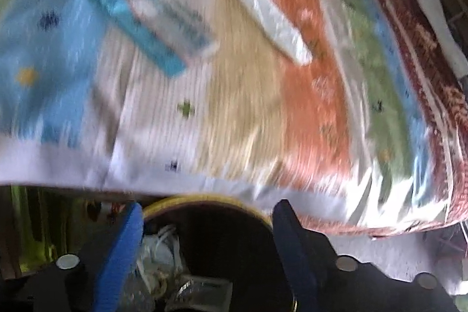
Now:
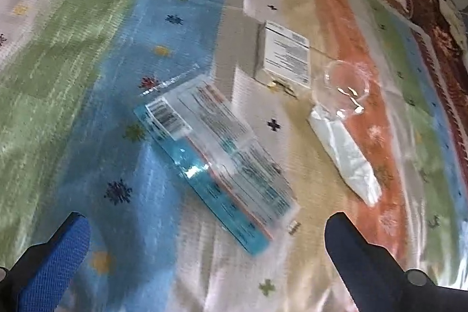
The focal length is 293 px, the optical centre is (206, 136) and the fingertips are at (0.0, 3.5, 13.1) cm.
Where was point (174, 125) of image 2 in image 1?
out of view
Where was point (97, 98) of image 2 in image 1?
out of view
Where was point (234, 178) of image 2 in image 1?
[155, 16]
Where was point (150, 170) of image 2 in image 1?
[79, 5]
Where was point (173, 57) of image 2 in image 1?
out of view
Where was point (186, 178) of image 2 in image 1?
[111, 14]
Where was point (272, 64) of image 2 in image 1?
out of view
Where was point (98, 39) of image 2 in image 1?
out of view
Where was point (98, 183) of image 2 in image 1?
[33, 16]
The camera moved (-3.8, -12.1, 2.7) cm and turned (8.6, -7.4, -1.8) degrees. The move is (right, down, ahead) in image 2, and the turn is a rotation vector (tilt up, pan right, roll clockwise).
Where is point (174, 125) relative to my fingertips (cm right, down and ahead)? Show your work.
In image 1: out of view, so can't triangulate
Estimated depth ≈ 28.0 cm
Right of the camera = (x - centre x) × depth / focal length = (174 - 206) × 28.0 / 293 = -3.1 cm
Down from the camera = (y - centre y) × depth / focal length = (125 - 136) × 28.0 / 293 = -1.1 cm
Offset = (right, down, depth) - fingertips = (-3.1, -1.1, 28.0) - (0.0, 3.5, 13.1) = (-3.1, -4.6, 14.9) cm
Between the fingers? no
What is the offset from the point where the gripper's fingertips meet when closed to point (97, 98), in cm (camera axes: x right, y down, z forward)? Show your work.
In image 1: out of view, so can't triangulate
Estimated depth ≈ 26.8 cm
Right of the camera ≈ -10.6 cm
Down from the camera ≈ -3.8 cm
Offset = (right, down, depth) - fingertips = (-10.6, -3.8, 26.8) - (0.0, 3.5, 13.1) = (-10.6, -7.3, 13.7) cm
Between the fingers? no
